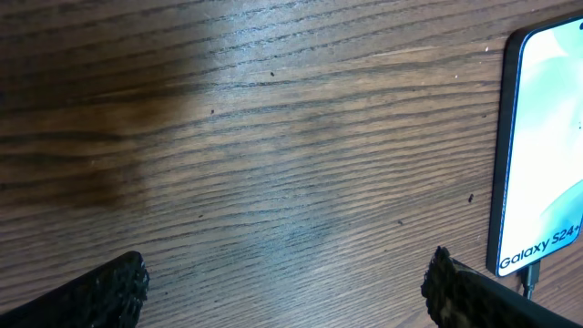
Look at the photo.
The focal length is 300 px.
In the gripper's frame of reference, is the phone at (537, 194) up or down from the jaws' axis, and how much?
Down by 2.2 cm.
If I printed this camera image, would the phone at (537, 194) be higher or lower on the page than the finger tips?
Higher.
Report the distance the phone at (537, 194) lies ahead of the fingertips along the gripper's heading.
8.1 cm.
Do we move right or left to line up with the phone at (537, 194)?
Right.
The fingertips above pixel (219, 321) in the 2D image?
Yes.
